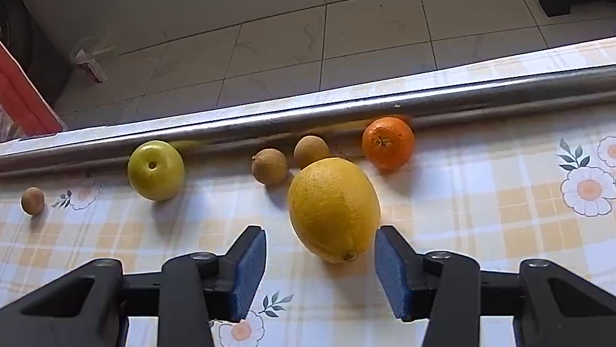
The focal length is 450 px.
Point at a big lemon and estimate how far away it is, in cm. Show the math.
Pixel: (333, 209)
Endpoints: (313, 163), (357, 258)
Apparent span = √((357 − 313)² + (258 − 163)²) = 105 px
Physical span ≈ 6.1 cm
Distance = focal length × physical span ÷ apparent span = 450 × 6.1 ÷ 105 = 26.1 cm
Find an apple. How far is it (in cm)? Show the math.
Pixel: (156, 170)
Endpoints: (145, 142), (168, 200)
Apparent span = √((168 − 145)² + (200 − 142)²) = 62 px
Physical span ≈ 4.8 cm
Distance = focal length × physical span ÷ apparent span = 450 × 4.8 ÷ 62 = 34.8 cm
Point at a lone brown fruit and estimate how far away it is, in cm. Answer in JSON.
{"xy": [34, 199], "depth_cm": 37.6}
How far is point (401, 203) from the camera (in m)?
0.28
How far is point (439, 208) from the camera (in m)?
0.27
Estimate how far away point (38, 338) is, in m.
0.06
